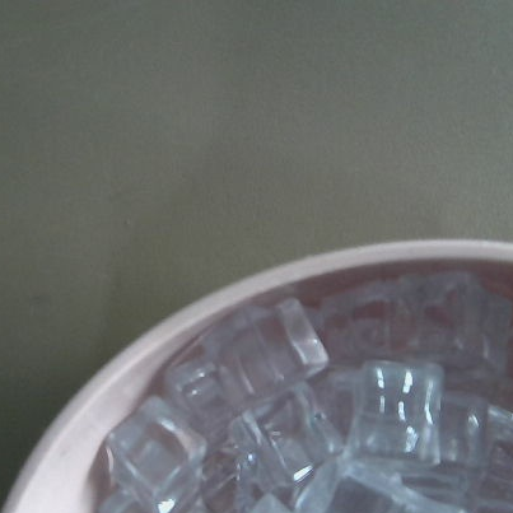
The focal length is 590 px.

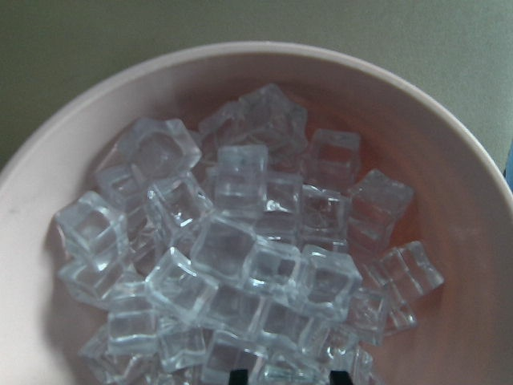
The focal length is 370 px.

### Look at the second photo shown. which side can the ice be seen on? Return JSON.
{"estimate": "left"}

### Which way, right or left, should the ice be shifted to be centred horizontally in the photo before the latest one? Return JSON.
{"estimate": "right"}

